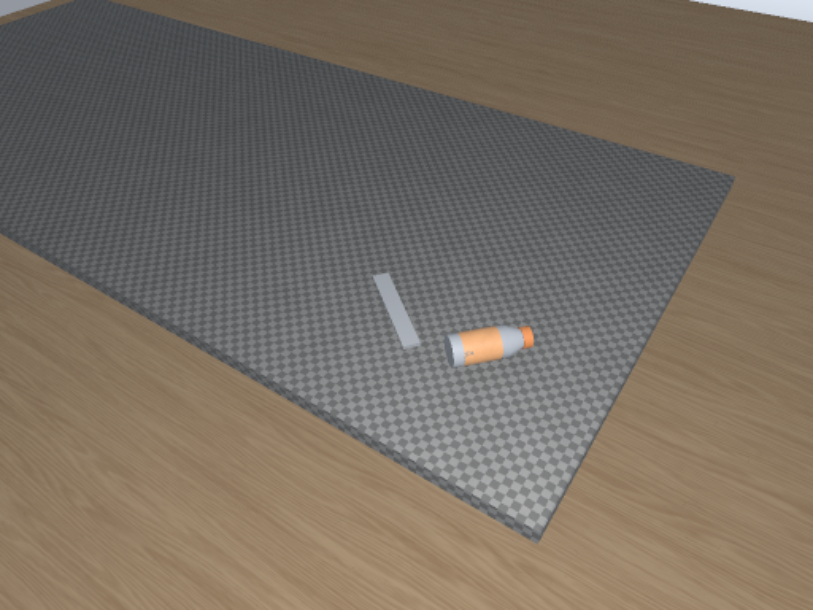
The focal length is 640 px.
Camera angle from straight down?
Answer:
about 47°
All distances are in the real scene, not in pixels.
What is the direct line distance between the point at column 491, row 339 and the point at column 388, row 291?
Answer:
about 0.199 meters
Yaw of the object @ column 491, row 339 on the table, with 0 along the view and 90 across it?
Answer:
about 77°
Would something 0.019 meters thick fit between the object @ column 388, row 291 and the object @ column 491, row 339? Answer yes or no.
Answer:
yes
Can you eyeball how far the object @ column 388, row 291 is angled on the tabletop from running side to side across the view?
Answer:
about 72°
